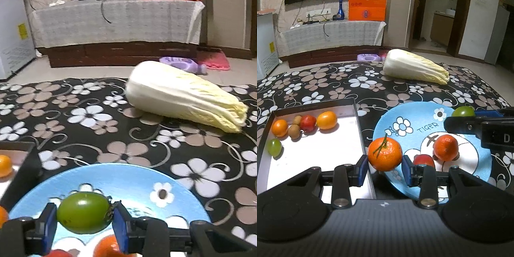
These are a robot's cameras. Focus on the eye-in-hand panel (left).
Prompt: Does the point at (157, 24) appear closer to the camera than the green tomato at (83, 212) in this picture? Return JSON.
Response: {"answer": false}

Prompt: Estimate the distance from the camera to the point at (28, 73). (Unit: centimetres) Return JSON.
Response: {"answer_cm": 191}

Prompt: Range to the point at (82, 188) (centimetres)? Return JSON.
Response: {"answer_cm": 28}

Prompt: What's the camera's distance to the point at (112, 40) (centimetres)? Return JSON.
Response: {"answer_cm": 172}

